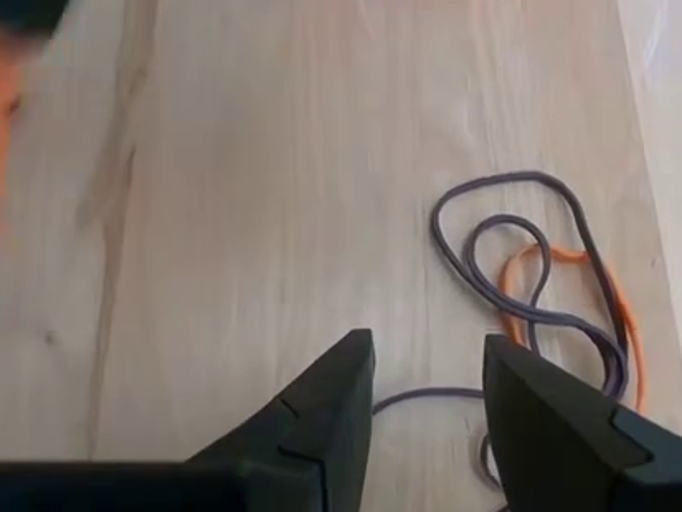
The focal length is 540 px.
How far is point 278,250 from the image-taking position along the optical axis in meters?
0.17

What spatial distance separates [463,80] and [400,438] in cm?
13.1

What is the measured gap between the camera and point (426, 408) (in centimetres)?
16.0

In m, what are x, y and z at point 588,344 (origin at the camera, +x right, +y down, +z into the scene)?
(0.084, 0.030, 0.174)

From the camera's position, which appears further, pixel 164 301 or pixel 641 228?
pixel 641 228

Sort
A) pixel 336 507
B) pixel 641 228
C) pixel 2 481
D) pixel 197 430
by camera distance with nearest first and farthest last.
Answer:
1. pixel 2 481
2. pixel 336 507
3. pixel 197 430
4. pixel 641 228

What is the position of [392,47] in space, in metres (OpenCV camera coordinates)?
(0.019, -0.078, 0.200)

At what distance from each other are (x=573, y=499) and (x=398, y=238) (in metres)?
0.12

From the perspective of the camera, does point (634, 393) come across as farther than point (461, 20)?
No

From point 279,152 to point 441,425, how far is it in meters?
0.10

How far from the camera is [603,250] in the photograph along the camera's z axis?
187 mm

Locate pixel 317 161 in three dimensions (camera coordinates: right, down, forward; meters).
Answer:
(-0.007, -0.032, 0.180)

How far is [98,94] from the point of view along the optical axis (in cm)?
17.6

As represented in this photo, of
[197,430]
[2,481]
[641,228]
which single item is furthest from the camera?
[641,228]

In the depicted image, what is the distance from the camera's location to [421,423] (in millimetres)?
159

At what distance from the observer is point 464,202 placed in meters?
0.18

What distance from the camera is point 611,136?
0.20 m

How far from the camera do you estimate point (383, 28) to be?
20.2 cm

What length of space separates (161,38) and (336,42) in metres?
0.06

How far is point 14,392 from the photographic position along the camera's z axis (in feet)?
0.48

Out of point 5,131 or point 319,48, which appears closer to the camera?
point 5,131

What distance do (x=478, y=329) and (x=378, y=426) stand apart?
0.146ft

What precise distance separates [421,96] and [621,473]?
0.530 feet
